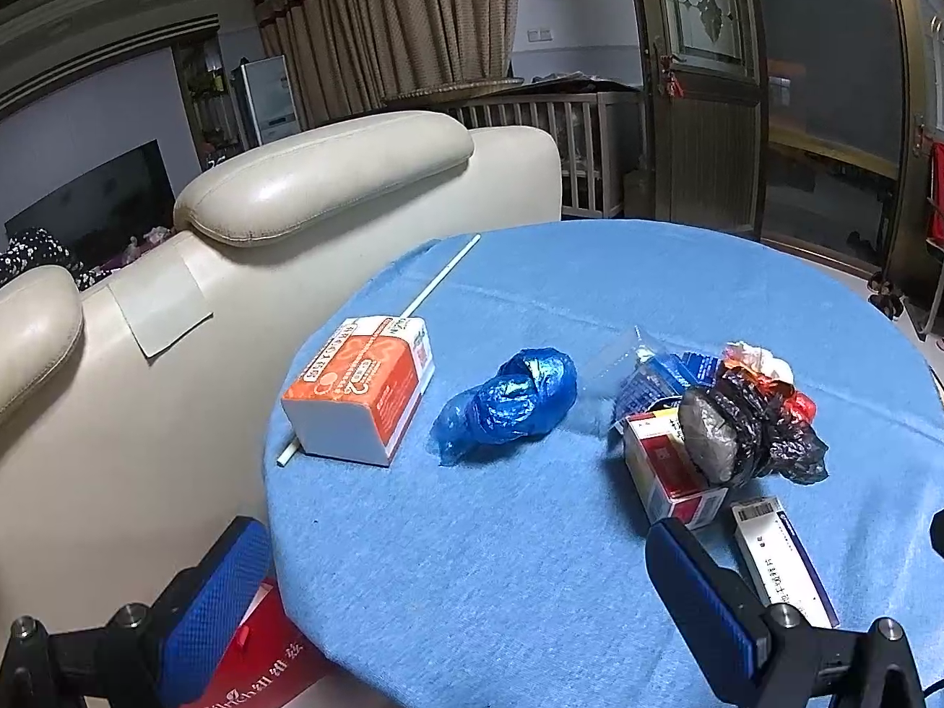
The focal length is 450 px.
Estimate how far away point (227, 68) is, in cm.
311.8
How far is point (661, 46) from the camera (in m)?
1.28
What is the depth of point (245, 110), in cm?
332.7
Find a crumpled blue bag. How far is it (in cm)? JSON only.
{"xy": [510, 401], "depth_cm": 34.0}
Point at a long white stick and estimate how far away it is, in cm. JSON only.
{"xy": [448, 271], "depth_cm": 68.7}
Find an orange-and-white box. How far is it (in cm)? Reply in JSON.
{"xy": [358, 394], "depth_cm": 34.6}
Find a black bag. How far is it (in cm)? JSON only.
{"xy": [745, 430], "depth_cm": 23.3}
